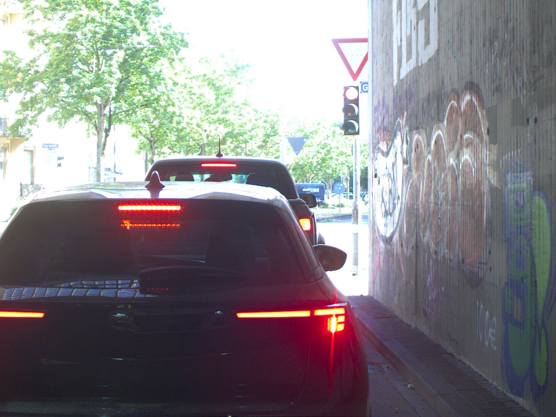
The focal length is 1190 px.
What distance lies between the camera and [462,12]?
9.96 meters

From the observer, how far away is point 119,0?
53.5 m

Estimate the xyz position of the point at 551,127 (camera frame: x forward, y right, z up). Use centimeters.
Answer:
(716, 164, 49)

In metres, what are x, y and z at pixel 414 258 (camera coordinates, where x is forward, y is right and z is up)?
(12.78, 1.46, -0.53)

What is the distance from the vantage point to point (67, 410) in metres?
4.30

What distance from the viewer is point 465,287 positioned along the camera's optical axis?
32.4 feet

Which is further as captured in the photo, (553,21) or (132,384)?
(553,21)

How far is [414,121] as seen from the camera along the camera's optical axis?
1271cm

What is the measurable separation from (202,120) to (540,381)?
196 ft

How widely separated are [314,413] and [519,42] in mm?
4336

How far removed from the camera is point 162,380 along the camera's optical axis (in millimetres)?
4379

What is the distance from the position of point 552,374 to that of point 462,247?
305cm

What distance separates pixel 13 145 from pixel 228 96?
816 inches

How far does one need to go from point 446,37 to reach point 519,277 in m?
3.47

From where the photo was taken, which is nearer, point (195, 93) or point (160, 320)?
point (160, 320)

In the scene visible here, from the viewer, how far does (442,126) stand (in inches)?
434

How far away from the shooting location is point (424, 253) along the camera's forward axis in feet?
39.4

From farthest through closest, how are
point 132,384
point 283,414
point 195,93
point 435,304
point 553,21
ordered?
point 195,93
point 435,304
point 553,21
point 283,414
point 132,384

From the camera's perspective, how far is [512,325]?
821 centimetres

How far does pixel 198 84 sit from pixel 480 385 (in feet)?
194

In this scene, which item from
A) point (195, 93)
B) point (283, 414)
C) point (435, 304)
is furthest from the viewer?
point (195, 93)

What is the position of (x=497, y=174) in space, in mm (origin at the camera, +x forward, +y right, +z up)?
(8637, 1590, 243)

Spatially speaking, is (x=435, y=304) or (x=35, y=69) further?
(x=35, y=69)
